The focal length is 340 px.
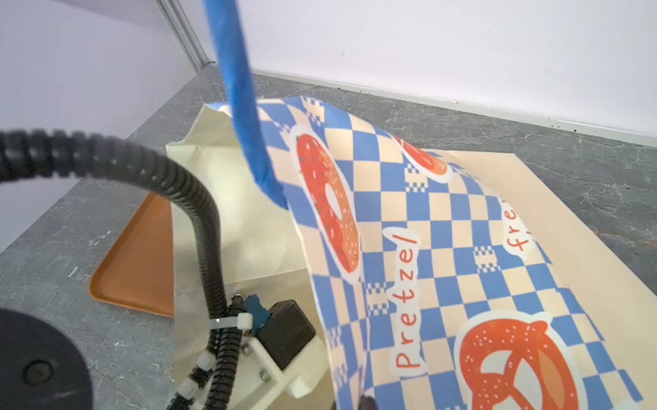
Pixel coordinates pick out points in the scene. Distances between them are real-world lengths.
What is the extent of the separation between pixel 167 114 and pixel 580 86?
73.0 centimetres

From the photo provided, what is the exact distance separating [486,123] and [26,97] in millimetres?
769

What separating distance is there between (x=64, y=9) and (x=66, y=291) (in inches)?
18.40

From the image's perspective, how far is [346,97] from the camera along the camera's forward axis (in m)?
0.618

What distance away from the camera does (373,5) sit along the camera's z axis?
0.535 metres

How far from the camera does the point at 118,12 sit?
2.316ft

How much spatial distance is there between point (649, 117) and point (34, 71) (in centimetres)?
96.1

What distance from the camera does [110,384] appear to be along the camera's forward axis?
39.5cm

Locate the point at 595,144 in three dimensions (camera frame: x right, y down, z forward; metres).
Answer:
(0.360, -0.076, 0.432)

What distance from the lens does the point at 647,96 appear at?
41.3 cm

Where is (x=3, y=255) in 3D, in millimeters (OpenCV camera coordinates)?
(-523, 79, 577)

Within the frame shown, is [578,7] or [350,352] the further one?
[578,7]

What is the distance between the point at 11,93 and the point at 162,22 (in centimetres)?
30.8

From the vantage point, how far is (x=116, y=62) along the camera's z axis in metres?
0.725

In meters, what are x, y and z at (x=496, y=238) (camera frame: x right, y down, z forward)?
(0.111, 0.021, 0.212)

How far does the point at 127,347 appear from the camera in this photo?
0.419 meters

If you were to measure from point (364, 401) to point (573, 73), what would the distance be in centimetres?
52.8

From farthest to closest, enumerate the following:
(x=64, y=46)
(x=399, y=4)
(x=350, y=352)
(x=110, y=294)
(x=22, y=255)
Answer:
(x=64, y=46), (x=22, y=255), (x=399, y=4), (x=110, y=294), (x=350, y=352)

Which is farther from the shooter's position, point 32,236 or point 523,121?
point 32,236

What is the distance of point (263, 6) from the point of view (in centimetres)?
65.0

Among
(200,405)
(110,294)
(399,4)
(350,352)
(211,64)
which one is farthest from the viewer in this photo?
(211,64)

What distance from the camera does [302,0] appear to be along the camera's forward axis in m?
0.596

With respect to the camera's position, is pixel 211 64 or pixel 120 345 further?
pixel 211 64
